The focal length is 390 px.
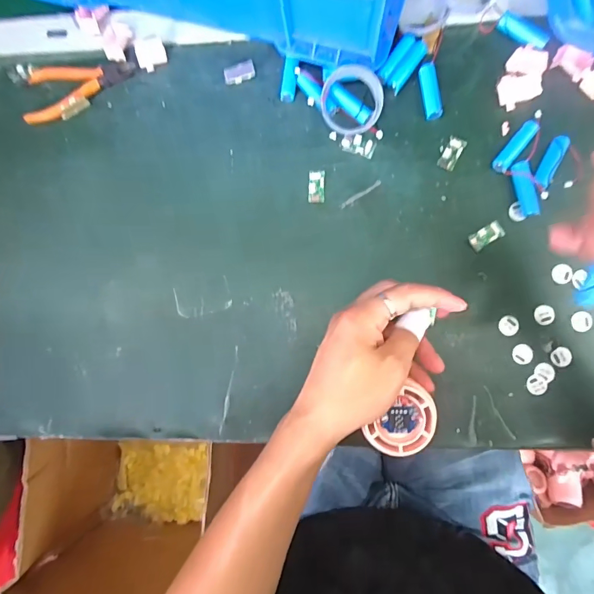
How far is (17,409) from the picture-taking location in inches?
15.09

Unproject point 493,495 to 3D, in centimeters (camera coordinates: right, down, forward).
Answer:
(21.4, 21.6, 42.6)

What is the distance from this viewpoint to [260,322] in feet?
1.217

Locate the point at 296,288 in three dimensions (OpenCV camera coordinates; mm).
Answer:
(0, -8, 371)

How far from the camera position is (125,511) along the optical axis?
0.890 m

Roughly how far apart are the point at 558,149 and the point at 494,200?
6.7 centimetres

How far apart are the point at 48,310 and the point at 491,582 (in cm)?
50.0

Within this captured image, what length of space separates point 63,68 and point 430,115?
1.214 ft

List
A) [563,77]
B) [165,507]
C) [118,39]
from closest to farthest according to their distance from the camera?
[563,77], [118,39], [165,507]

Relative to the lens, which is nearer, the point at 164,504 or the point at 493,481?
the point at 493,481

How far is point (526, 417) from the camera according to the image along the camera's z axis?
13.27 inches

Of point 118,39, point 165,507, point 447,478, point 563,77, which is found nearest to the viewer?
point 563,77

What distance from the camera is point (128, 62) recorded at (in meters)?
0.400

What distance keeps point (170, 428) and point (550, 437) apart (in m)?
0.334

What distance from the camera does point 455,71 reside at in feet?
1.225

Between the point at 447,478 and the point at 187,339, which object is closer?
the point at 187,339

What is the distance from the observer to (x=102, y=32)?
0.397 m

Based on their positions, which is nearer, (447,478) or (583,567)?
(447,478)

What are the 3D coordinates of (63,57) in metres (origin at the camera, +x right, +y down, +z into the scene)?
(-0.239, -0.245, 0.402)

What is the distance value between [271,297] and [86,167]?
22.7 centimetres

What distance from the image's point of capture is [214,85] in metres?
0.398

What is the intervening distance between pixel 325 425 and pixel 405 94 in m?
0.315

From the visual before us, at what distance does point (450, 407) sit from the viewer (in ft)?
1.133
